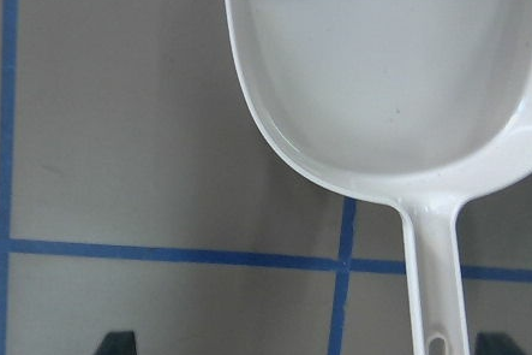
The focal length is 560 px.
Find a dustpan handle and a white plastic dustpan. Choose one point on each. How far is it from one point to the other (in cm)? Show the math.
Dustpan handle: pixel (436, 293), depth ≈ 33.7 cm
White plastic dustpan: pixel (412, 78), depth ≈ 40.0 cm
Difference across the image ≈ 14.5 cm
Depth difference = 40.0 - 33.7 = 6.3 cm
Distance = √(difference across the image² + depth difference²) = √(14.5² + 6.3²) = 15.8 cm
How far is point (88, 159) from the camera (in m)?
0.390
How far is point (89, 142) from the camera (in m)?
0.390
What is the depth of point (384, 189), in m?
0.378
